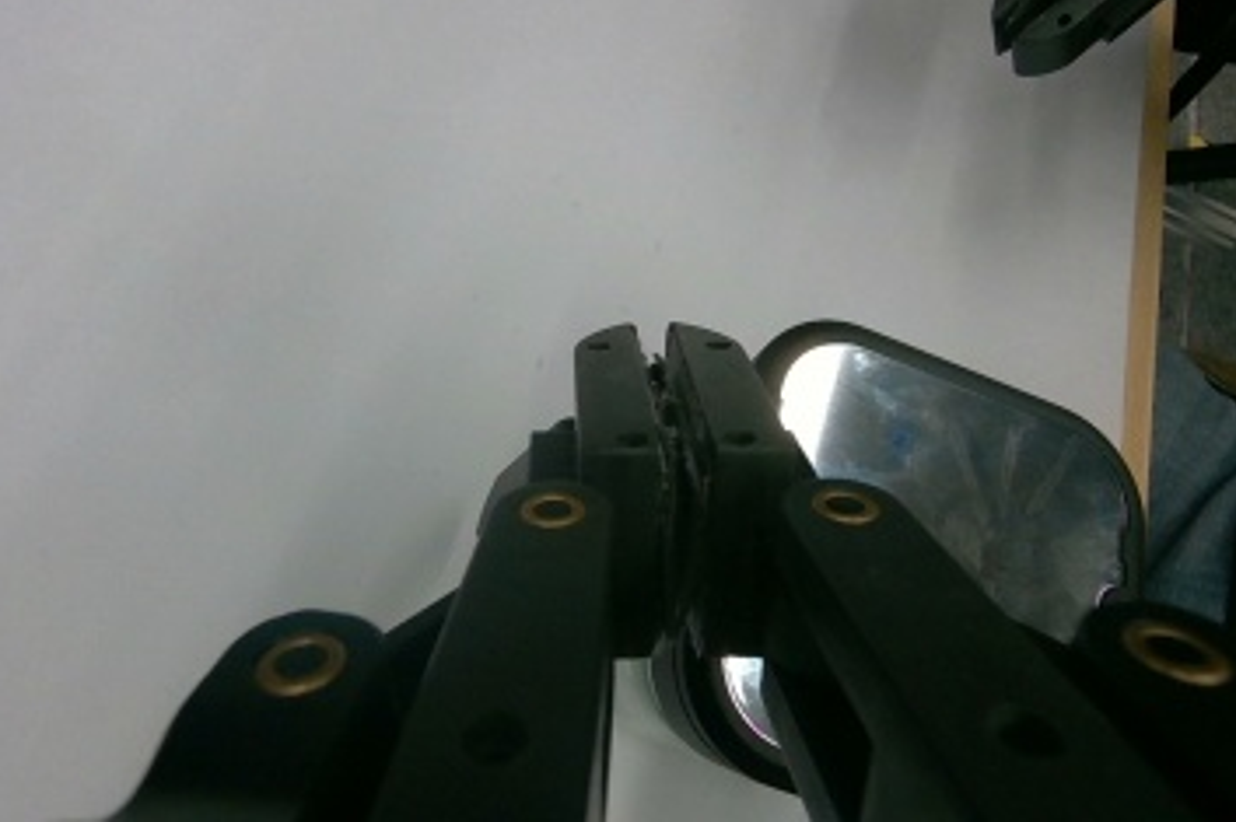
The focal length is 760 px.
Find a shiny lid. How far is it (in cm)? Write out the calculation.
Location: (943, 456)
Edge pixels: (791, 330), (1135, 582)
Span in pixels = sqrt((1135 - 791)^2 + (582 - 330)^2) = 426 px
Physical span ≈ 7.2 cm
Depth = focal length * physical span / span in pixels = 760 * 7.2 / 426 = 12.8 cm
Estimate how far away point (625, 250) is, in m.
0.227
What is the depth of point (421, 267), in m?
0.211
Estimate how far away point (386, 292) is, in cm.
20.7
